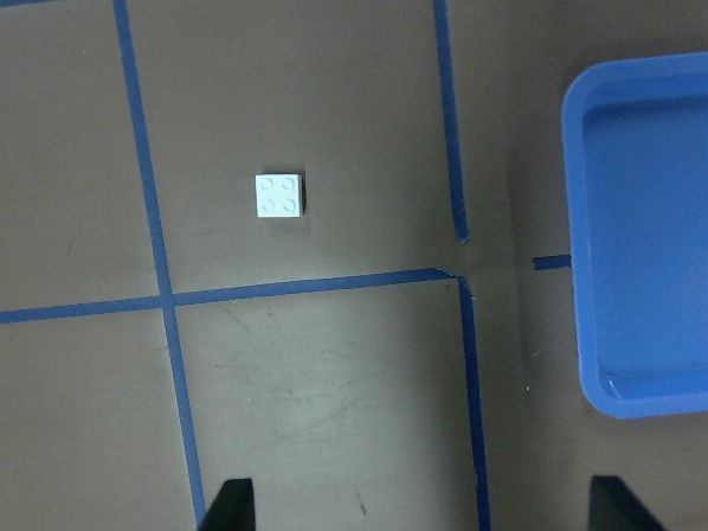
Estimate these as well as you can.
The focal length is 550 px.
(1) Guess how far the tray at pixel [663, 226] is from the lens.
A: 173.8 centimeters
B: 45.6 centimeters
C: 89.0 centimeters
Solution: B
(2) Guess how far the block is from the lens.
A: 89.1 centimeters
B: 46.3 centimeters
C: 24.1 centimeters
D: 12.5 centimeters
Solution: B
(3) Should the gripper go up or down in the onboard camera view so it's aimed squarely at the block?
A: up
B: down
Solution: A
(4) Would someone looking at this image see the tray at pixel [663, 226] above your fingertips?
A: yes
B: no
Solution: A
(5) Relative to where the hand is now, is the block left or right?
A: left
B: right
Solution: A
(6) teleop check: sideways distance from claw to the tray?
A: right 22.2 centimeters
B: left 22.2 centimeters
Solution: A
